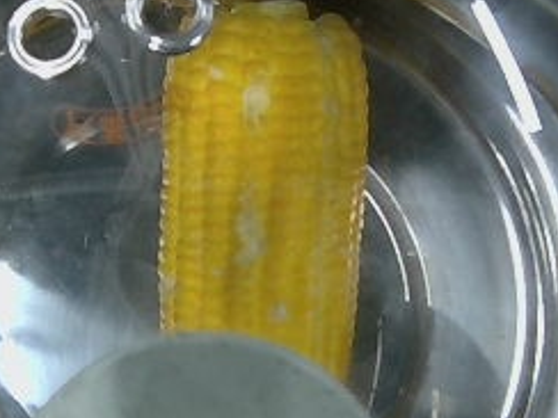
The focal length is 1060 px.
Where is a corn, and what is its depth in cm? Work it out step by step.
Position in the image: (266, 113)
Edge pixels: (162, 180), (361, 193)
Apparent size = sqrt((361 - 162)^2 + (193 - 180)^2) = 199 px
True size ≈ 4.9 cm
Distance = focal length * true size / apparent size = 1060 * 4.9 / 199 = 26.1 cm
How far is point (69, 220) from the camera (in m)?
0.311
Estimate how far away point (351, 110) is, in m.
0.253
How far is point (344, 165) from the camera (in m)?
0.254
